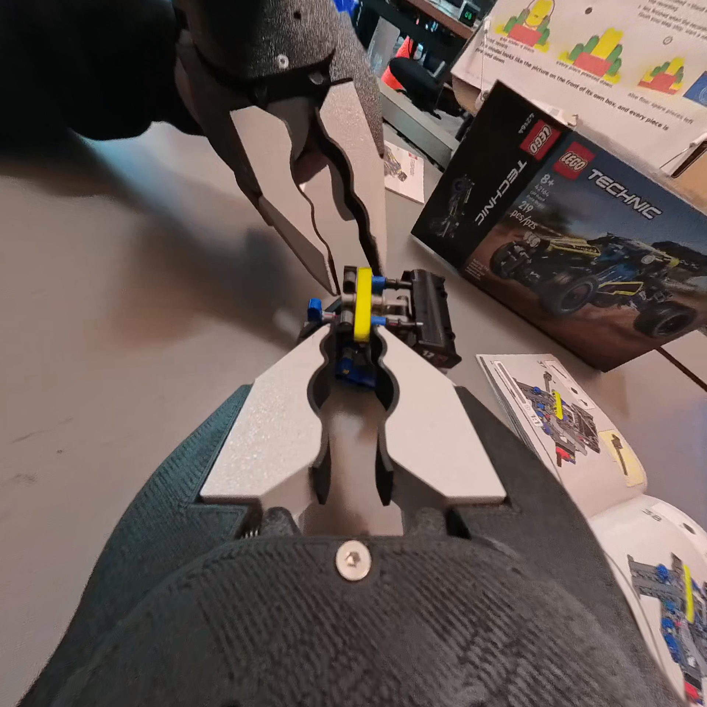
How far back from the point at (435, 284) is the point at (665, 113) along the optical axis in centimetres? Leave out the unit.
13.2

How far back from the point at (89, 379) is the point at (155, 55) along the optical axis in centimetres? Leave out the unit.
3.1

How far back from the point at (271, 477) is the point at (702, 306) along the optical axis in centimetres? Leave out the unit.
17.4

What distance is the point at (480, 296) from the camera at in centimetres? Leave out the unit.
31.8

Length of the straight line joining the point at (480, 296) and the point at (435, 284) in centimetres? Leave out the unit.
16.7

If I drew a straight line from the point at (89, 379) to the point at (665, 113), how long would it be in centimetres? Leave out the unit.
55.0

